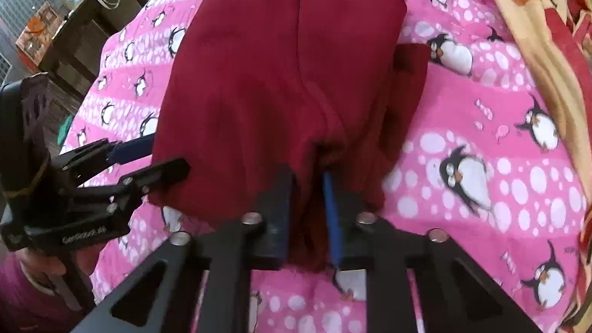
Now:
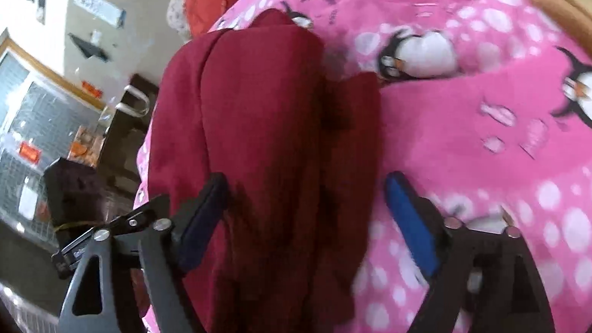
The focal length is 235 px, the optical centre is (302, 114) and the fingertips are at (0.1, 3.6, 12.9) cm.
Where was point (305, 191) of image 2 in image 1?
[380, 102]
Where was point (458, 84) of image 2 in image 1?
[467, 83]
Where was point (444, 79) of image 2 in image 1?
[459, 75]
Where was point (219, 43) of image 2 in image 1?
out of view
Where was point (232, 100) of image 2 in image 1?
[335, 17]
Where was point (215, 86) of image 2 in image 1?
out of view
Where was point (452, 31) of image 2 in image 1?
[474, 51]
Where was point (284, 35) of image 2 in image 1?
out of view
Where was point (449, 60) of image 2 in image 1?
[468, 66]
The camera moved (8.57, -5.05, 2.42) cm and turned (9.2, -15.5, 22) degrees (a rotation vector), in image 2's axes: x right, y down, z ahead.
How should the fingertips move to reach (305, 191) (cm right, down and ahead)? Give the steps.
Match in image 1: (380, 102)
Lens distortion: small
With the camera's turn undone = (380, 102) rotated by (-9.2, 15.5, -22) degrees = (453, 95)
Parallax in x = 453 - 305 = 148 px
Pixels from centre = 453 - 302 = 151 px
Depth = (focal length · move right - pixels from centre · move ahead) / parallax = (235 · 8.57 - 151 · 2.42) / 148 = (2013.95 - 365.42) / 148 = 1648.53 / 148 = 11.1 cm
Right of the camera ≈ 0.1 cm
Down from the camera ≈ 3.8 cm
From the fingertips = (right, down, depth) - fingertips = (0.1, 3.8, 11.1) - (0.1, 3.6, 12.9) = (0.0, 0.2, -1.8) cm
Would closing now pinch that exact spot? yes
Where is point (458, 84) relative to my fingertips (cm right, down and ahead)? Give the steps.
Match in image 1: (467, 83)
Lens distortion: too large to triangulate
Estimated depth ≈ 11.7 cm
Right of the camera ≈ 9.3 cm
Down from the camera ≈ -1.8 cm
From the fingertips = (right, down, depth) - fingertips = (9.3, -1.8, 11.7) - (0.1, 3.6, 12.9) = (9.2, -5.4, -1.2) cm
Would closing now pinch that exact spot? no
